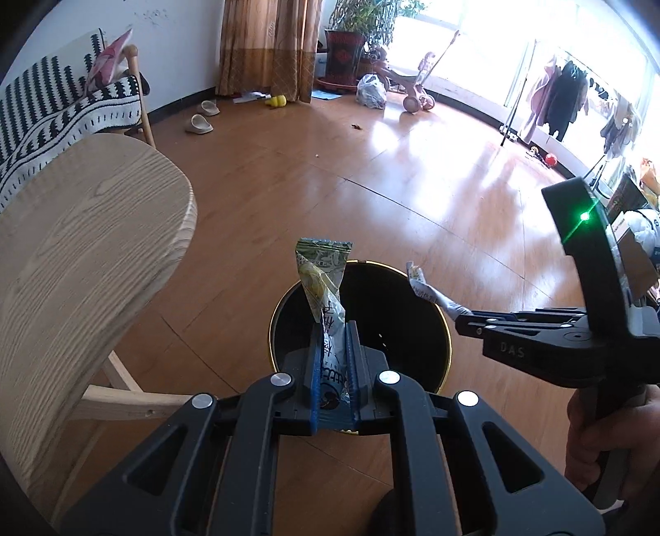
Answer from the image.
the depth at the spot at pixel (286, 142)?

~1.142 m.

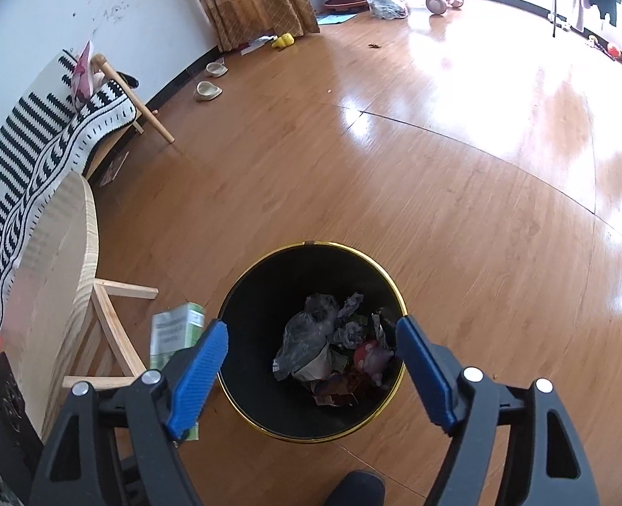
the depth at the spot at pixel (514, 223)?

~0.517 m.

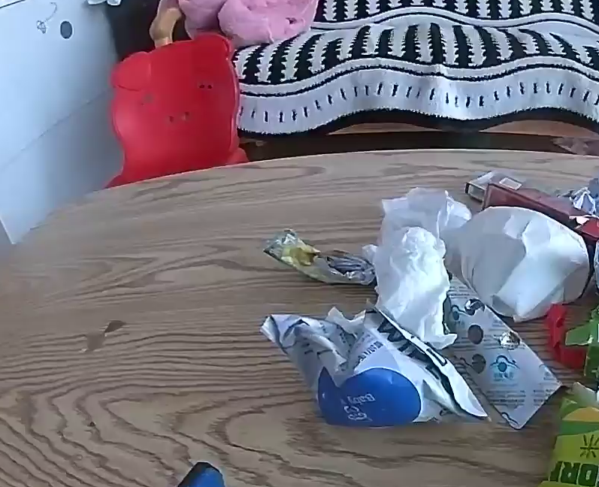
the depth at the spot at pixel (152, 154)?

~1.121 m.

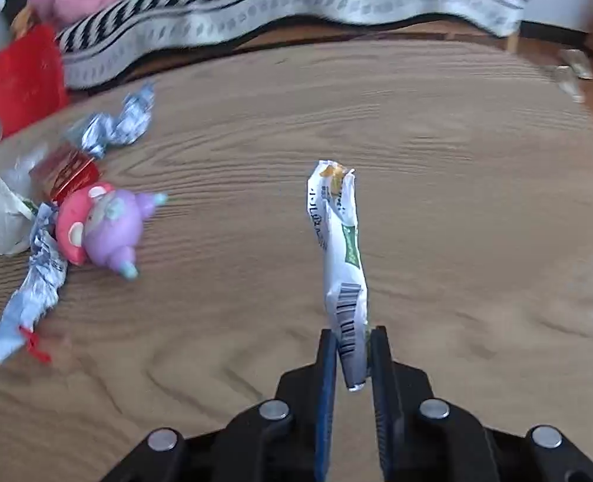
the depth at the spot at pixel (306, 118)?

~0.303 m.

